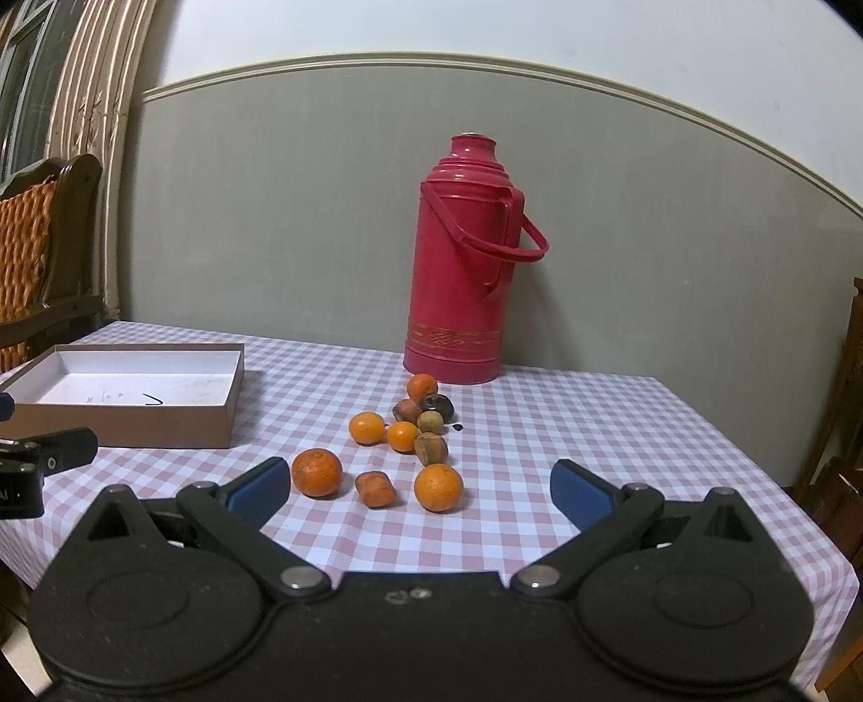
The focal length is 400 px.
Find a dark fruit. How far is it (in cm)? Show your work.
Pixel: (432, 403)
Edge pixels: (422, 397), (454, 414)
Apparent size = √((454 - 422)² + (414 - 397)²) = 36 px
True size ≈ 4.1 cm
Depth = focal length × true size / apparent size = 400 × 4.1 / 36 = 45.6 cm
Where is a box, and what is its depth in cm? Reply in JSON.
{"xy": [112, 388], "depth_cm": 42.3}
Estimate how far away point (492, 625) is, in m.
0.05
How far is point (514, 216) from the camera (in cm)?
48.8
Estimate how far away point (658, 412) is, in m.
0.54
